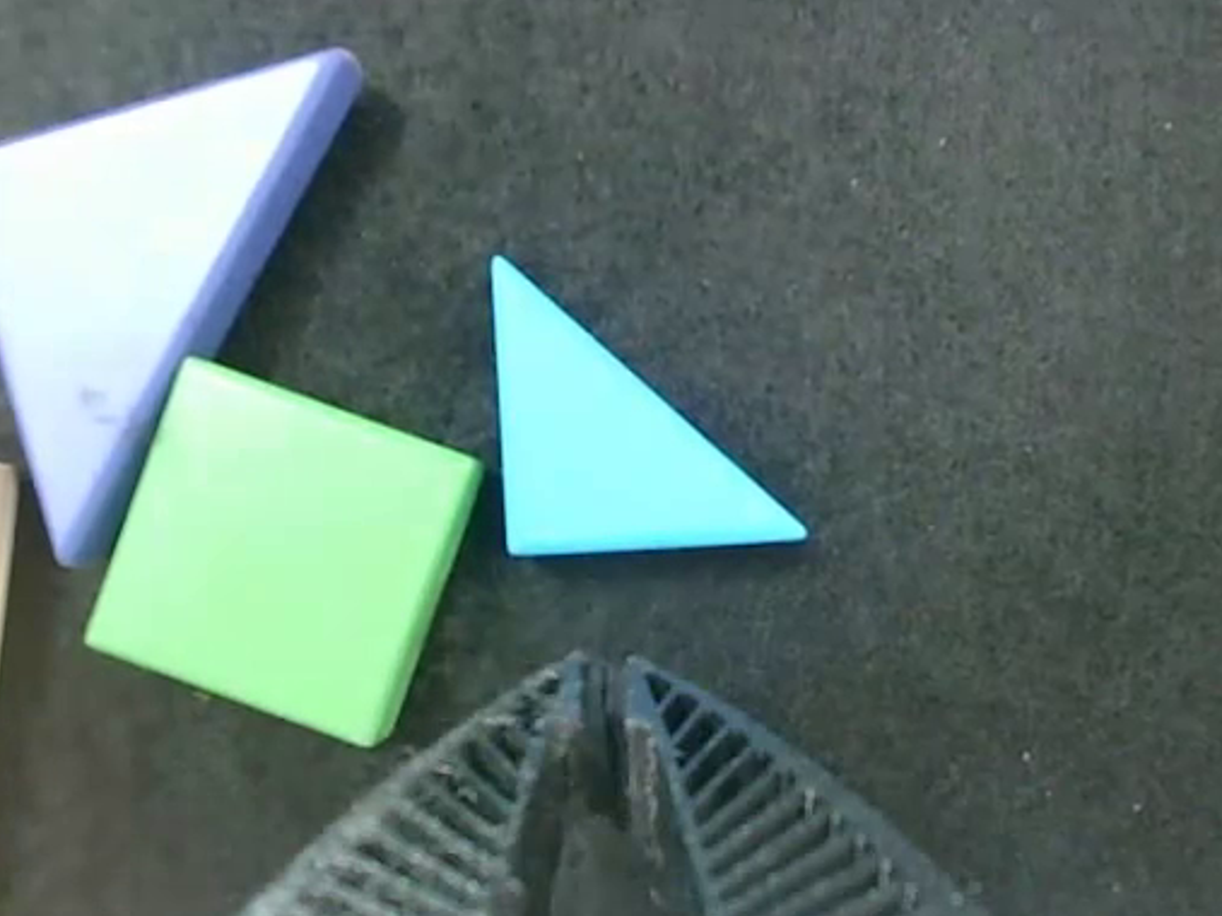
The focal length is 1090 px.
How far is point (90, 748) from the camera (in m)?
0.138
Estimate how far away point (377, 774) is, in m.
0.138
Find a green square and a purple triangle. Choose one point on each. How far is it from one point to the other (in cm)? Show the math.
Green square: pixel (288, 553), depth ≈ 13.1 cm
Purple triangle: pixel (143, 215), depth ≈ 12.9 cm
Difference in the image plane ≈ 4.3 cm
Depth difference = 13.1 − 12.9 = 0.2 cm
Straight-line distance = √(difference in the image plane² + depth difference²) = √(4.3² + 0.2²) = 4.3 cm
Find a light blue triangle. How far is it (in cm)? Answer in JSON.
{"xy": [601, 456], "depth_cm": 12.8}
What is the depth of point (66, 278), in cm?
13.0
